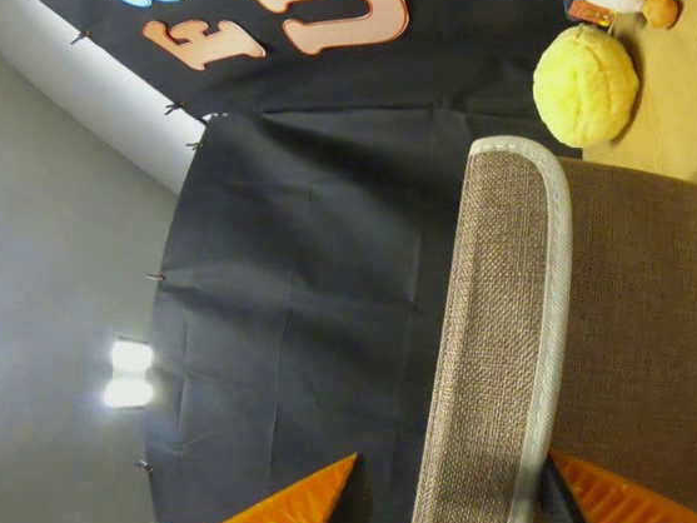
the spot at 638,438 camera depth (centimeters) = 11
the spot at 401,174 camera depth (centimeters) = 113
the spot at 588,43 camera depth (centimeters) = 34
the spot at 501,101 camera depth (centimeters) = 91
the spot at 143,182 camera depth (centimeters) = 288
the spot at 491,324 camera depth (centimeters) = 12
